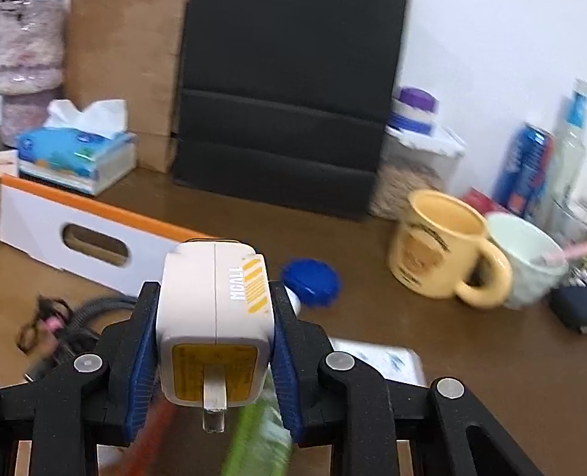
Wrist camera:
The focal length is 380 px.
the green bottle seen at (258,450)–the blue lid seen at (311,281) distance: 17.1 centimetres
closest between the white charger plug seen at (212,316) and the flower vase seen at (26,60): the white charger plug
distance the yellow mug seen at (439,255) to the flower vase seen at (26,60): 57.5 centimetres
